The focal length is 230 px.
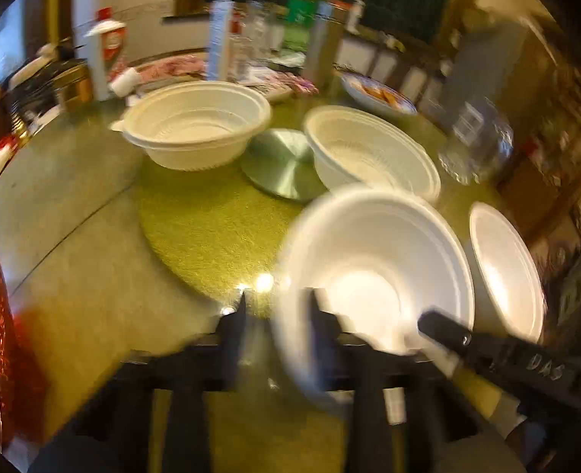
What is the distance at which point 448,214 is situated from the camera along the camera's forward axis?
299 millimetres

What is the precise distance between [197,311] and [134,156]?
212 mm

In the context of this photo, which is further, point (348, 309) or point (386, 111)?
point (386, 111)

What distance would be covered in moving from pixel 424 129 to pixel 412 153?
33.0cm

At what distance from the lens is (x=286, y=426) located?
4.98 inches

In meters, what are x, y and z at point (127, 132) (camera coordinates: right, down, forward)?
(-0.135, -0.087, 0.146)

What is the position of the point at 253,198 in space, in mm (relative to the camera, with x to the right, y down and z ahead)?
(-33, -34, 206)

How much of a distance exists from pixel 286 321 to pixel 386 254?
0.299 ft

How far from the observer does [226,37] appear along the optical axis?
0.734 feet

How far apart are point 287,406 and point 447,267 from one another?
144 millimetres

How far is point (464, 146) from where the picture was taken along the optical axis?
28.7 cm

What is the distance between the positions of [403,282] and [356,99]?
0.398 m

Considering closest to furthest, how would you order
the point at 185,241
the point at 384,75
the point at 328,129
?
the point at 185,241 < the point at 328,129 < the point at 384,75

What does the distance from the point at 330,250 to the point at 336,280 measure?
21 mm

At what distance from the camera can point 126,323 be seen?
0.459ft

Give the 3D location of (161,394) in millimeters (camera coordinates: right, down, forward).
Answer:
(-90, 114, 120)

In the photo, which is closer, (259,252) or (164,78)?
(259,252)

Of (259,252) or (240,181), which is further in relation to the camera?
(240,181)

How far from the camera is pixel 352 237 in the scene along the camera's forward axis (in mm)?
141

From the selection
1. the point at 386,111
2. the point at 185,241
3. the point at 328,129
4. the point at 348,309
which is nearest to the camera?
the point at 348,309

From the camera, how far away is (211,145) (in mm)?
162

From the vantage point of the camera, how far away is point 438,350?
115 millimetres

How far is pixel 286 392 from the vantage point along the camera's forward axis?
5.60 inches
